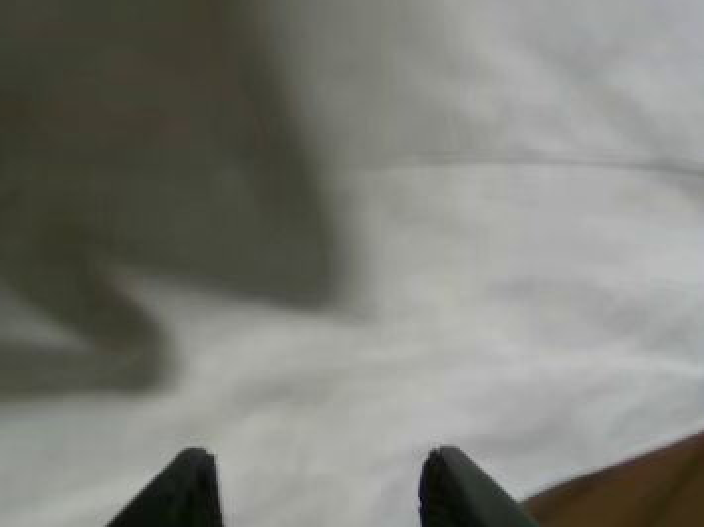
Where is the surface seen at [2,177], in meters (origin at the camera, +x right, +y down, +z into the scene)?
(-0.048, -0.012, 0.086)

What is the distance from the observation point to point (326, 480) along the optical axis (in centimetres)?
13.2

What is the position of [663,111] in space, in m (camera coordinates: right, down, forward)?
(0.063, -0.031, 0.133)

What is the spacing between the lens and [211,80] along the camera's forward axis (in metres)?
0.09

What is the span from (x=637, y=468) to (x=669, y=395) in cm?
2.3

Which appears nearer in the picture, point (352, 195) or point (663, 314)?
point (352, 195)

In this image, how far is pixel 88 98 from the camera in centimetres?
8.7

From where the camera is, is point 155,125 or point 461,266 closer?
point 155,125

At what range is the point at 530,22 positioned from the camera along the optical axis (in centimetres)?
11.2

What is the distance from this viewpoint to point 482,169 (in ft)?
0.39

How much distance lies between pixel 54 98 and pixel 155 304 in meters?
0.04

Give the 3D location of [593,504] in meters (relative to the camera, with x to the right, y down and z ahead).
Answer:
(0.064, 0.064, 0.176)

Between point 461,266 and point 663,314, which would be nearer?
point 461,266

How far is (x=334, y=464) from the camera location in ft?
0.43

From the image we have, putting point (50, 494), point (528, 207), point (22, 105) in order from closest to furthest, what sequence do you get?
1. point (22, 105)
2. point (50, 494)
3. point (528, 207)

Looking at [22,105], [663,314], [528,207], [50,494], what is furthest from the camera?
[663,314]

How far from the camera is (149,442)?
0.11 m

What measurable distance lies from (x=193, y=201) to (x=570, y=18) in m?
0.07

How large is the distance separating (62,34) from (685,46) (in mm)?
115

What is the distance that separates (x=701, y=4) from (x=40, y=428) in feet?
0.47

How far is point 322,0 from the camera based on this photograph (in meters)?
0.10

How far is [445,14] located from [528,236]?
4.8 cm

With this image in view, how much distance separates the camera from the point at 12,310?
0.09m
